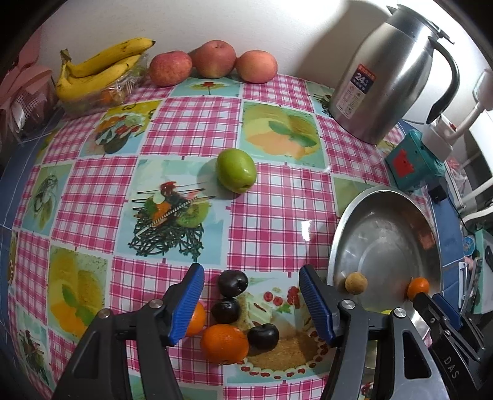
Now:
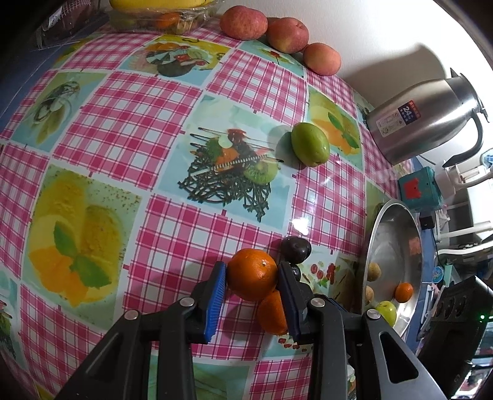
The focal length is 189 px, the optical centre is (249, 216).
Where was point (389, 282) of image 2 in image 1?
[395, 282]
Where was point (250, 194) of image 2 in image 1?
[184, 239]
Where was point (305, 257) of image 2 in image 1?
[239, 289]
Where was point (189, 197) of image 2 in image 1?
[137, 253]
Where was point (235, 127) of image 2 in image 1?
[166, 180]
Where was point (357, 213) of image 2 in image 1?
[323, 221]
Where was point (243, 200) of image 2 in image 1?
[178, 246]
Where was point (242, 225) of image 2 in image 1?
[180, 268]
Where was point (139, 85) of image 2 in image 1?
[94, 169]
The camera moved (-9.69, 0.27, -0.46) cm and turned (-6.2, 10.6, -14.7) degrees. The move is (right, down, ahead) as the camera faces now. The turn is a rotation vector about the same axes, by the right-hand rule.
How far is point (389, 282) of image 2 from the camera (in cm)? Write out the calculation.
In image 1: (395, 282)
Lens distortion: too large to triangulate
Depth by eye: about 23.4 cm
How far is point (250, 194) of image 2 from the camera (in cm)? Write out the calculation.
In image 1: (184, 239)
Lens distortion: small
With the camera's turn undone = (184, 239) rotated by (6.2, -10.6, 14.7) degrees = (141, 196)
Disparity in x = 141 - 250 = -109 px
Pixels from centre = 141 - 249 = -108 px
Depth = (focal length * move right - pixels from centre * move ahead) / disparity = (189 * (-9.69) - (-108) * (-0.46)) / (-109) = (-1831.41 - 49.68) / (-109) = -1881.09 / (-109) = 17.3 cm
